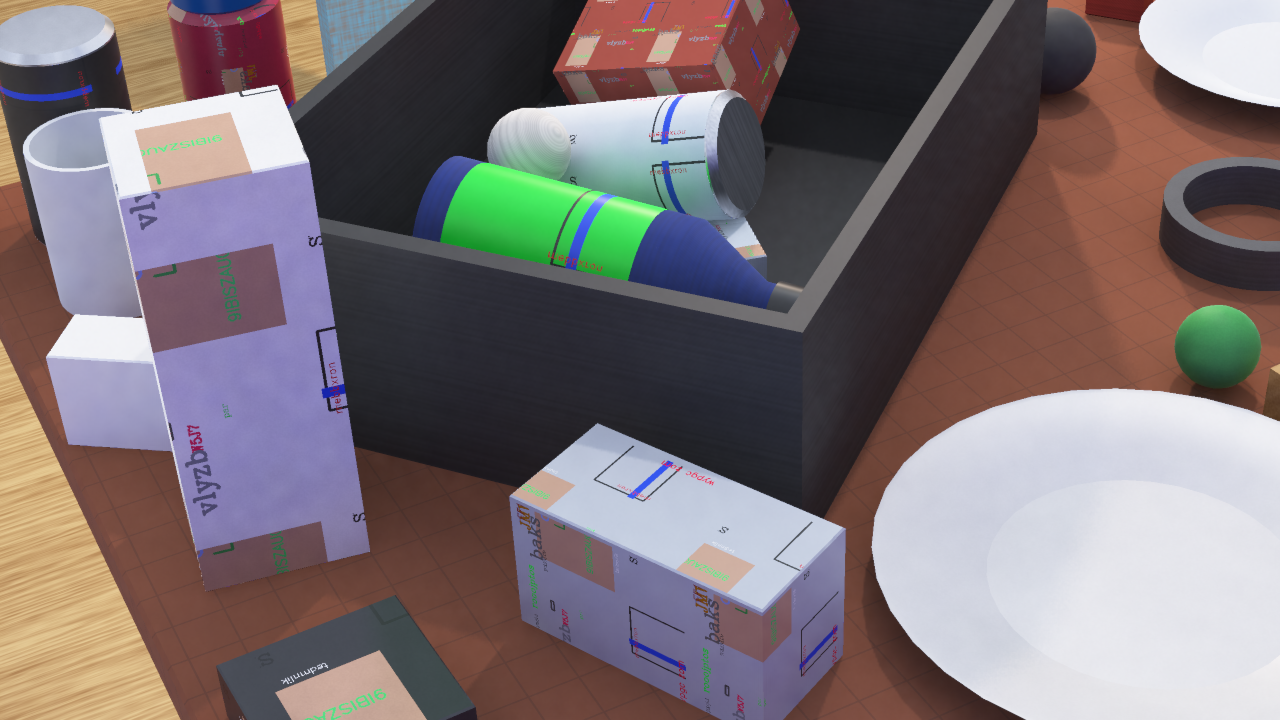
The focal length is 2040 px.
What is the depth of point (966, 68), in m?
0.998
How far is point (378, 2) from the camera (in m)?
2.851
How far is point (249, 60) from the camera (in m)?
1.145
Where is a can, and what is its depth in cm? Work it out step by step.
Position in the image: (669, 151)
Opposite edges: (566, 170), (764, 151)
Size in the image = sqrt((764 - 566)^2 + (170 - 151)^2) = 199 px
Real size ≈ 10.3 cm
Distance = focal length * real size / size in the image = 2040 * 10.3 / 199 = 105.6 cm
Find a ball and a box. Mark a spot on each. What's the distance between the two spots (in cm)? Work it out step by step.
Ball: pixel (530, 143), depth ≈ 101.7 cm
Box: pixel (677, 49), depth ≈ 108.7 cm
Gap in the image plane ≈ 9.4 cm
Depth gap = 108.7 - 101.7 = 7.0 cm
Distance = sqrt(gap in the image plane^2 + depth gap^2) = sqrt(9.4^2 + 7.0^2) = 11.7 cm
